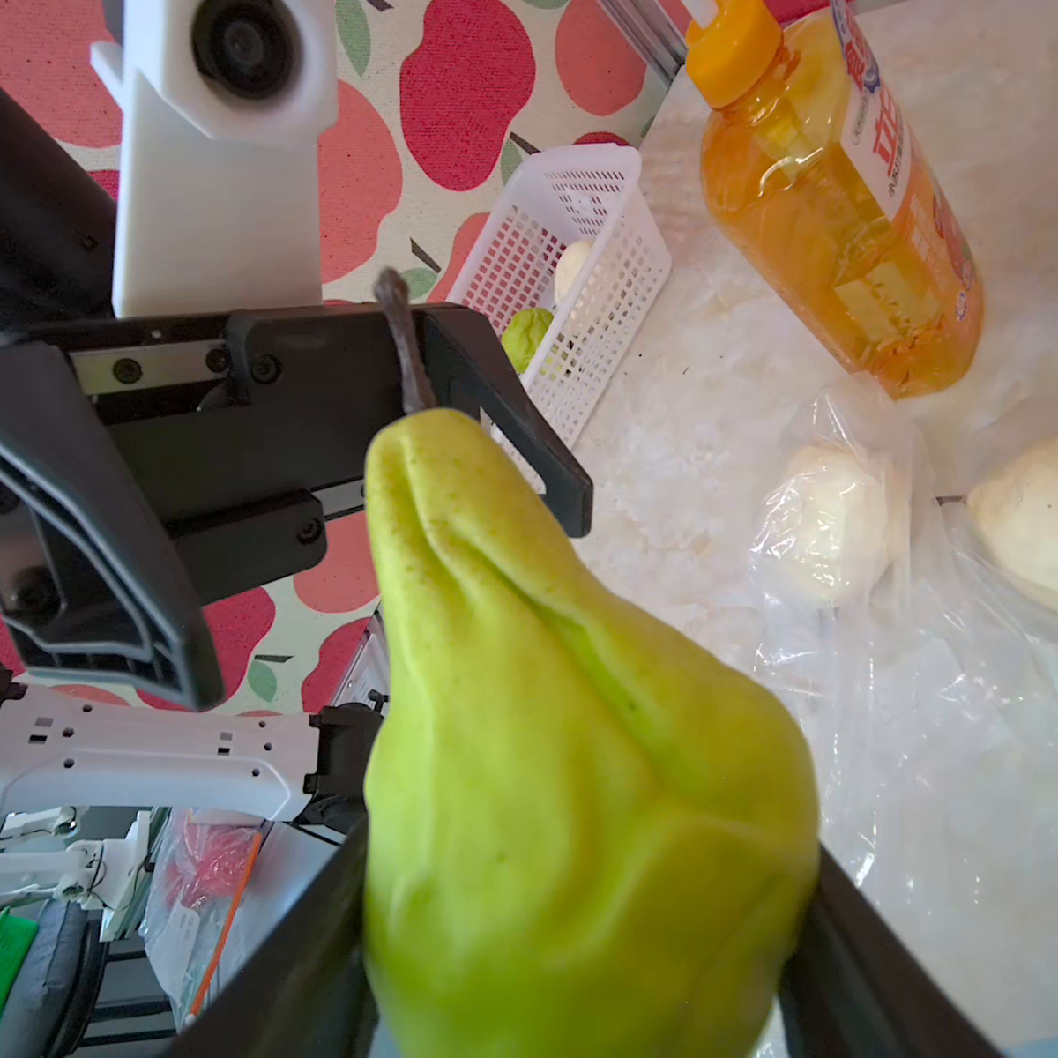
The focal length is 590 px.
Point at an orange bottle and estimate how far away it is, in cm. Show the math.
Position in the image: (838, 200)
Endpoints: (733, 242), (921, 151)
Size in pixels = sqrt((921 - 733)**2 + (242 - 151)**2) = 209 px
Actual size ~ 9.8 cm
Depth = focal length * actual size / size in pixels = 590 * 9.8 / 209 = 27.7 cm
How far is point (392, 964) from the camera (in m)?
0.071
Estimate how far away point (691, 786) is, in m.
0.072
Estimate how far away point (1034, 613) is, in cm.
28.3
